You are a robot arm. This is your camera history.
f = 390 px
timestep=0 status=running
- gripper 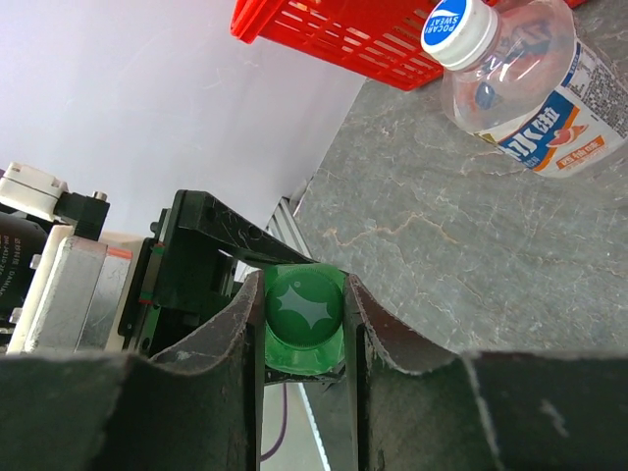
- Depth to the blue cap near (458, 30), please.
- 17.0cm
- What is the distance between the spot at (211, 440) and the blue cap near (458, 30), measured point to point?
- 18.5cm
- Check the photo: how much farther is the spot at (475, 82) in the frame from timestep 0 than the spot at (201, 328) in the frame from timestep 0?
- 9.8cm
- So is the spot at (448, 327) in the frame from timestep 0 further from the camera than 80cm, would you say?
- no
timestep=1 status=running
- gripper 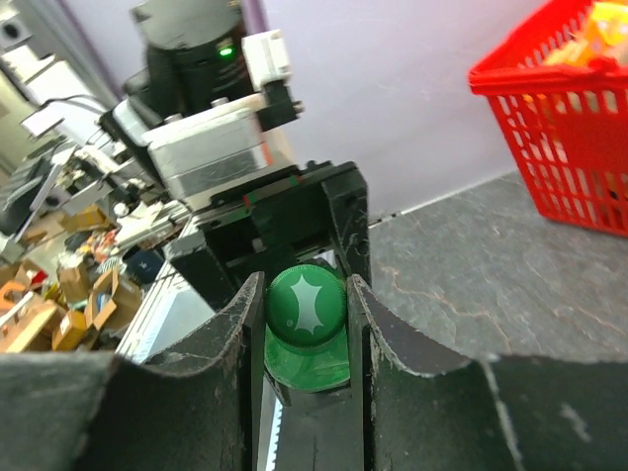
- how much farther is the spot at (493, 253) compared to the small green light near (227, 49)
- 35.3cm
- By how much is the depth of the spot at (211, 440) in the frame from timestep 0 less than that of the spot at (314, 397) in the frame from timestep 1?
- 44.3cm
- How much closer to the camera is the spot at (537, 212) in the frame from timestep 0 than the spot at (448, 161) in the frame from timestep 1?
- 41.7cm
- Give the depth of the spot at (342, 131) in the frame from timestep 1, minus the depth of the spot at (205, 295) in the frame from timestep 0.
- 49.7cm
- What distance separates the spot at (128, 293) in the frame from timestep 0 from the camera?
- 18.8cm
